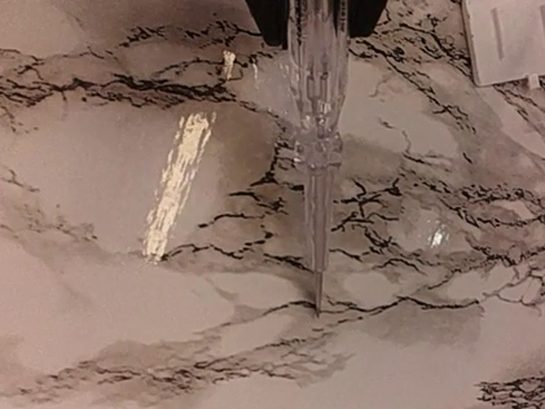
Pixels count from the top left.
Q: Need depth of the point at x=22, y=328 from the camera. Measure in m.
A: 0.131m
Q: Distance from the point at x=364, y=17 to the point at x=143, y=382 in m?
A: 0.132m
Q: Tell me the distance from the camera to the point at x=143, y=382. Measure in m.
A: 0.144m
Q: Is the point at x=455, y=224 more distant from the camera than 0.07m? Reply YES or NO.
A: YES
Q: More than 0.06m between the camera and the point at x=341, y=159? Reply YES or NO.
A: YES
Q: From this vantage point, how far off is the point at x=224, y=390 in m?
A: 0.150m
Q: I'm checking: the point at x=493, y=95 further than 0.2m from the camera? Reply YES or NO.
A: NO
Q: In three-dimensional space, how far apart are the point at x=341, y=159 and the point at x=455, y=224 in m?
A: 0.050m
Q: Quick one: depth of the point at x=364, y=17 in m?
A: 0.081m
